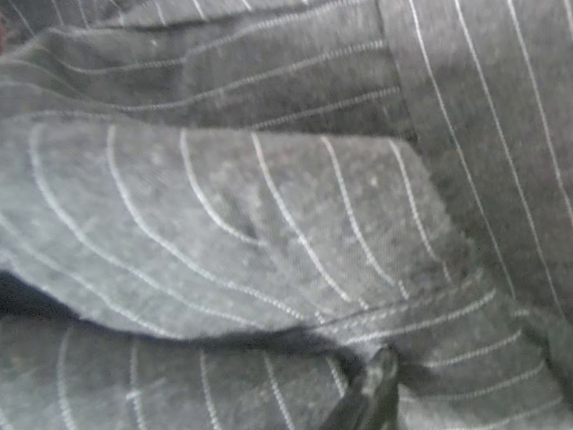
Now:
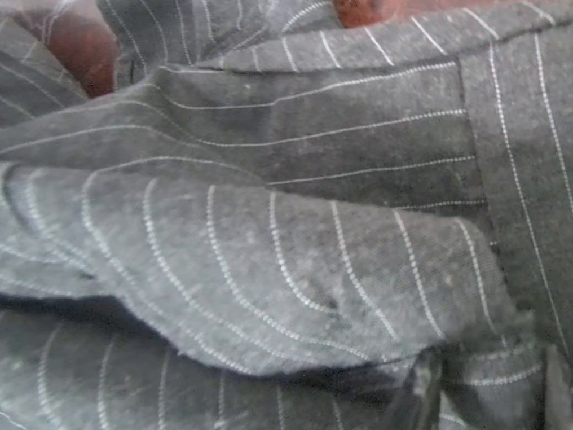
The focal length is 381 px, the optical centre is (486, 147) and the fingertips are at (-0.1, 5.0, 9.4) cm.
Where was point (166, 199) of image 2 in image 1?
[57, 133]
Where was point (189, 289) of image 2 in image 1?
[83, 226]
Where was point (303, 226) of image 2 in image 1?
[216, 145]
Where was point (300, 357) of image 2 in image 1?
[222, 311]
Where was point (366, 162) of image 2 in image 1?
[289, 106]
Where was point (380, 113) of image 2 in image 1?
[298, 53]
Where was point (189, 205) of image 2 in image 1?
[86, 137]
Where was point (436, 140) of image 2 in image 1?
[358, 74]
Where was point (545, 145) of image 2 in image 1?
[466, 68]
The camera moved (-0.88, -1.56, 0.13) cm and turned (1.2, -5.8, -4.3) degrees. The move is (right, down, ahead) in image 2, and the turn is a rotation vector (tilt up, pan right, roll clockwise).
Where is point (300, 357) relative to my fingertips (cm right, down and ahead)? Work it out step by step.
In image 1: (222, 311)
Lens distortion: small
Corrected for the turn = (222, 311) rotated by (-1.2, 5.8, 4.3) degrees = (263, 292)
Disparity in y = 292 − 357 = -65 px
Pixels from centre = 292 − 147 = 145 px
Depth = (focal length × move down − pixels from centre × move ahead) ÷ disparity = (381 × (-1.56) − 145 × 0.13) ÷ (-65) = (-594.36 − 18.85) ÷ (-65) = -613.21 ÷ (-65) = 9.4 cm
Right of the camera ≈ -4.6 cm
Down from the camera ≈ 4.8 cm
Offset = (right, down, depth) − fingertips = (-4.6, 4.8, 9.4) − (-0.1, 5.0, 9.4) = (-4.5, -0.2, 0.0) cm
Between the fingers? maybe
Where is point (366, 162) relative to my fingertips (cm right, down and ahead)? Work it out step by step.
In image 1: (289, 106)
Lens distortion: small
Corrected for the turn = (289, 106) rotated by (-1.2, 5.8, 4.3) degrees = (339, 103)
Disparity in y = 103 − 162 = -59 px
Pixels from centre = 103 − 147 = -44 px
Depth = (focal length × move down − pixels from centre × move ahead) ÷ disparity = (381 × (-1.56) − (-44) × 0.13) ÷ (-59) = (-594.36 − (-5.72)) ÷ (-59) = -588.64 ÷ (-59) = 10.0 cm
Right of the camera = (x − centre x) × depth ÷ focal length = (366 − 486) × 10.0 ÷ 381 = -3.1 cm
Down from the camera = (y − centre y) × depth ÷ focal length = (162 − 147) × 10.0 ÷ 381 = 0.4 cm
Offset = (right, down, depth) − fingertips = (-3.1, 0.4, 10.0) − (-0.1, 5.0, 9.4) = (-3.0, -4.6, 0.6) cm
Between the fingers? no
